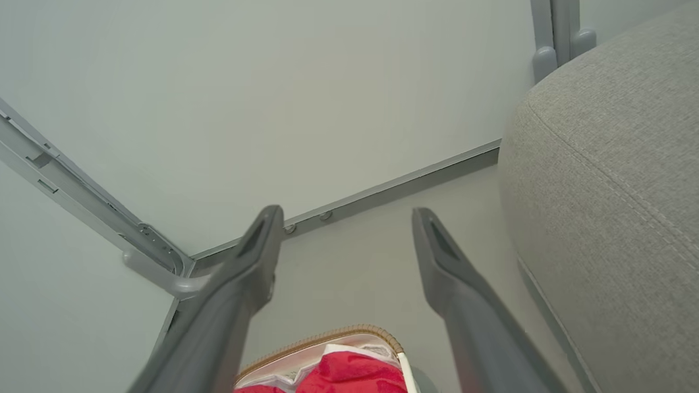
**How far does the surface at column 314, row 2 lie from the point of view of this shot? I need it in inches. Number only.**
20.0

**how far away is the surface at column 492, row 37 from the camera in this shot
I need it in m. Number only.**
0.555

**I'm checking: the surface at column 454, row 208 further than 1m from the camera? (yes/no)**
No.

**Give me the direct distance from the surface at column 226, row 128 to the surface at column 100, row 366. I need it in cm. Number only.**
50.8

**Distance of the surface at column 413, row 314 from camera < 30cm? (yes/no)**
No.

